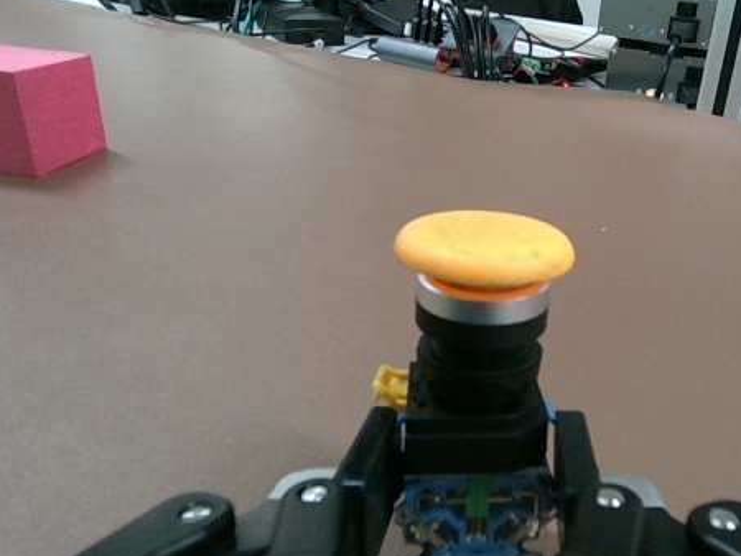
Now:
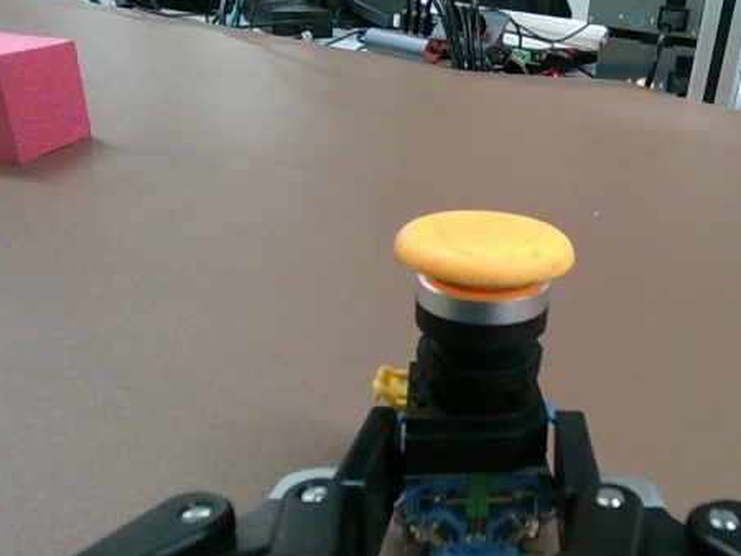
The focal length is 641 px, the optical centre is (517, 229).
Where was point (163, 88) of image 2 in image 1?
[177, 97]
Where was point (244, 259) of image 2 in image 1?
[254, 274]
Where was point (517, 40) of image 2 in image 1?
[528, 48]
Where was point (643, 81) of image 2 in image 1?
[652, 92]
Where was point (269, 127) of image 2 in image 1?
[280, 138]
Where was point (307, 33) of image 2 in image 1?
[319, 41]
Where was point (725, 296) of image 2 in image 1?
[730, 316]
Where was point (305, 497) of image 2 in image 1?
on the gripper
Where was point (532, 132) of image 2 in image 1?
[541, 144]
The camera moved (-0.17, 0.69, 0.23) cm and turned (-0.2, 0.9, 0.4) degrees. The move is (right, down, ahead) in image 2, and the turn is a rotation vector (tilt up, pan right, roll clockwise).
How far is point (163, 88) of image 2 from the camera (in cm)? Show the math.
Same point in image 1: (177, 97)
Lens distortion: small
With the camera's turn undone = (177, 97) rotated by (0.2, -0.9, -0.4) degrees = (163, 96)
Parallax in y = 96 - 88 = 8 px, too small to triangulate
Estimated depth ≈ 52.6 cm
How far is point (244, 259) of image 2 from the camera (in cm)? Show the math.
Same point in image 1: (254, 274)
Lens distortion: small
With the camera's turn undone = (254, 274) rotated by (0.2, -0.9, -0.4) degrees = (243, 274)
Parallax in y = 274 - 259 = 15 px
Pixels from centre = 274 - 229 = 45 px
Depth = (focal length · move down - pixels from centre · move ahead) / parallax = (641 · 0.69 - 45 · 0.23) / 15 = (442.29 - 10.35) / 15 = 431.94 / 15 = 28.8 cm
